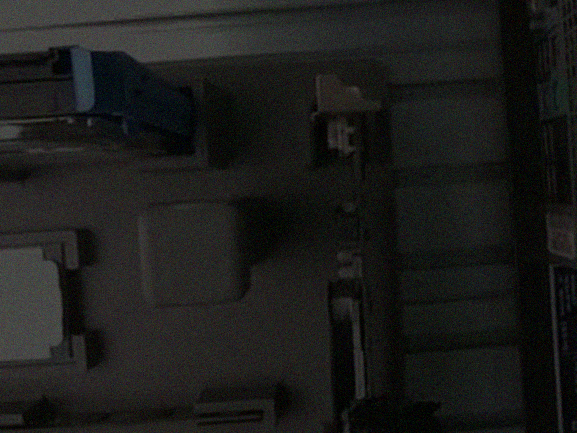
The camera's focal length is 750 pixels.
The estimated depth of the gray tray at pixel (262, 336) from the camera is three hundred fifty-two millimetres.
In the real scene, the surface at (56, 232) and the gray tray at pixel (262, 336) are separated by one hundred five millimetres, point to point.
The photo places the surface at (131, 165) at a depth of three hundred nineteen millimetres.
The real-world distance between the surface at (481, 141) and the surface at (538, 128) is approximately twenty-seven millimetres.
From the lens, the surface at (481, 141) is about three hundred forty-five millimetres away.
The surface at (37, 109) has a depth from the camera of two hundred three millimetres.
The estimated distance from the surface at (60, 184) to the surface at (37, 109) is one hundred fifty-seven millimetres.
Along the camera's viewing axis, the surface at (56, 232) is three hundred forty-six millimetres out.
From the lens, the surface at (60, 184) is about three hundred fifty-four millimetres away.
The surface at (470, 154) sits three hundred forty-six millimetres from the camera.
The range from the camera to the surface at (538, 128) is three hundred thirty millimetres.
